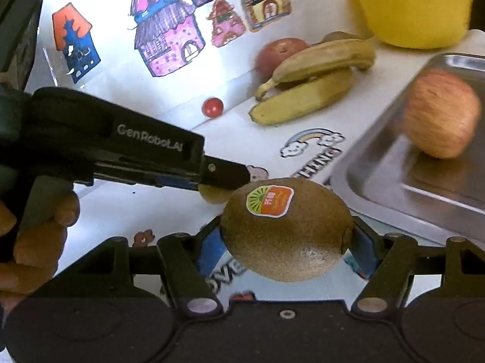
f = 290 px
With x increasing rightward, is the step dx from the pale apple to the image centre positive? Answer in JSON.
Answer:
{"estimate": "no"}
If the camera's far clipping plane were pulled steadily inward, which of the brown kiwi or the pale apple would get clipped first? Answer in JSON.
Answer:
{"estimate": "the pale apple"}
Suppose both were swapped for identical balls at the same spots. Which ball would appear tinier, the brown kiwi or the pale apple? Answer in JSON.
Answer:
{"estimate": "the pale apple"}
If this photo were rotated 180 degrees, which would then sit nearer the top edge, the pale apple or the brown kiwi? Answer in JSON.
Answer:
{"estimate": "the brown kiwi"}
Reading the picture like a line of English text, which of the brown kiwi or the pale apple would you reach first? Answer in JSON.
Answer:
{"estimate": "the brown kiwi"}
